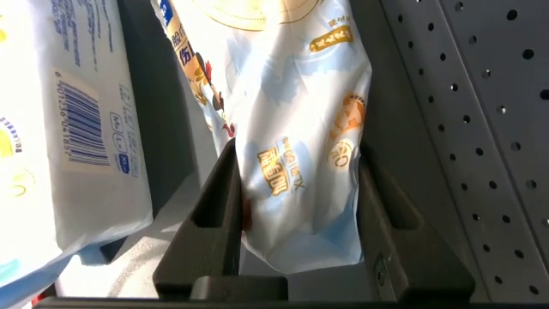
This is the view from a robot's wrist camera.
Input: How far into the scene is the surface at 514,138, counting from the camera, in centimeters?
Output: Maybe 18.1 centimeters.
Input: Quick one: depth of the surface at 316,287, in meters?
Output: 0.198 meters or so.
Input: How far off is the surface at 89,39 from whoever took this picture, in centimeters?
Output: Its depth is about 12.1 centimeters.
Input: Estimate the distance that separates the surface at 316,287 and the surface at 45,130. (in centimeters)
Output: Straight line: 18.1 centimeters.
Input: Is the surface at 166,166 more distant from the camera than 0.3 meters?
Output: no
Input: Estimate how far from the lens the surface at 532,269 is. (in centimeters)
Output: The camera is 19.4 centimeters from the surface at 532,269.
